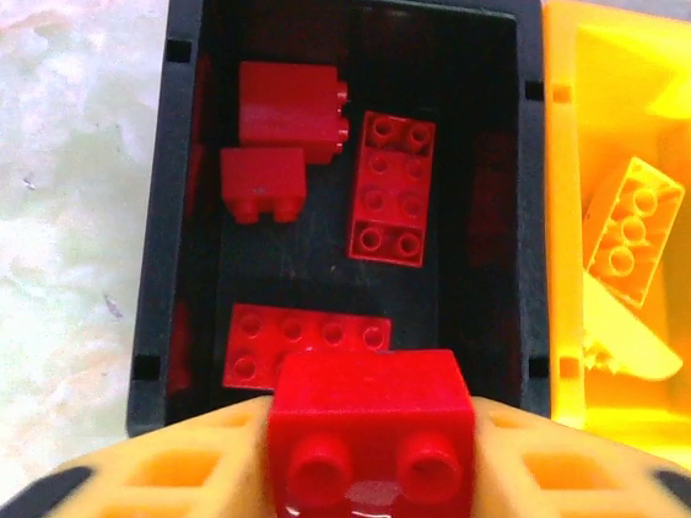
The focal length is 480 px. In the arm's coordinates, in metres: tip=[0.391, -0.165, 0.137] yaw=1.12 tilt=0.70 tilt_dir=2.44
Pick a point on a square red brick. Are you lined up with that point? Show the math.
Square red brick: pixel (370, 400)
Where the gripper would land if lowered straight down: (368, 391)
Error right in the image ≈ -0.004 m
Error up in the image ≈ 0.001 m
Image right, in the arm's axes = (cos(yaw), sin(yaw)) = (cos(1.12), sin(1.12)) = (0.436, 0.900)
Image up, in the arm's axes = (-sin(yaw), cos(yaw)) = (-0.900, 0.436)
Move = error right · image right + error up · image up = -0.004 · (0.436, 0.900) + 0.001 · (-0.900, 0.436) = (-0.003, -0.003) m
Goal = tip + move = (0.391, -0.165) + (-0.003, -0.003) = (0.388, -0.168) m
Length of the move = √((-0.003)² + (-0.003)²) = 0.004 m
Lined up (within 0.02 m)? 0.004 < 0.02, so yes
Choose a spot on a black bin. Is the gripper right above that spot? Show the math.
Black bin: pixel (161, 192)
Where the gripper would land if lowered straight down: (368, 391)
Error right in the image ≈ -0.051 m
Error up in the image ≈ 0.049 m
Image right, in the arm's axes = (cos(yaw), sin(yaw)) = (cos(1.12), sin(1.12)) = (0.436, 0.900)
Image up, in the arm's axes = (-sin(yaw), cos(yaw)) = (-0.900, 0.436)
Move = error right · image right + error up · image up = -0.051 · (0.436, 0.900) + 0.049 · (-0.900, 0.436) = (-0.066, -0.025) m
Goal = tip + move = (0.391, -0.165) + (-0.066, -0.025) = (0.325, -0.190) m
Length of the move = √((-0.066)² + (-0.025)²) = 0.071 m
Lined up (within 0.02 m)? 0.071 ≥ 0.02, so no
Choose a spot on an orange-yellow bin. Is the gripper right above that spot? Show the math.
Orange-yellow bin: pixel (560, 228)
Where the gripper would land if lowered straight down: (368, 391)
Error right in the image ≈ 0.070 m
Error up in the image ≈ 0.044 m
Image right, in the arm's axes = (cos(yaw), sin(yaw)) = (cos(1.12), sin(1.12)) = (0.436, 0.900)
Image up, in the arm's axes = (-sin(yaw), cos(yaw)) = (-0.900, 0.436)
Move = error right · image right + error up · image up = 0.070 · (0.436, 0.900) + 0.044 · (-0.900, 0.436) = (-0.009, 0.082) m
Goal = tip + move = (0.391, -0.165) + (-0.009, 0.082) = (0.382, -0.083) m
Length of the move = √((-0.009)² + 0.082²) = 0.082 m
Lined up (within 0.02 m)? 0.082 ≥ 0.02, so no
